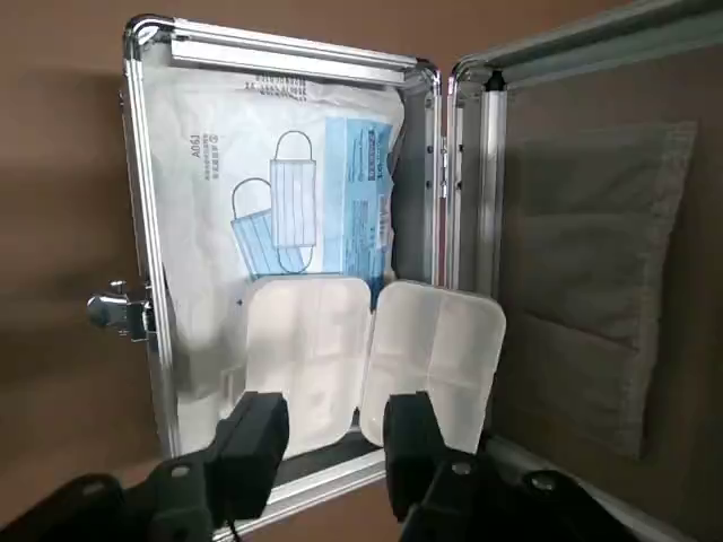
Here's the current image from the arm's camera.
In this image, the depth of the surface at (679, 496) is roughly 20.3 centimeters.
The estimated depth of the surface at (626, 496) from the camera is 22.4 centimeters.
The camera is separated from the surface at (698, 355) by 18.7 centimeters.
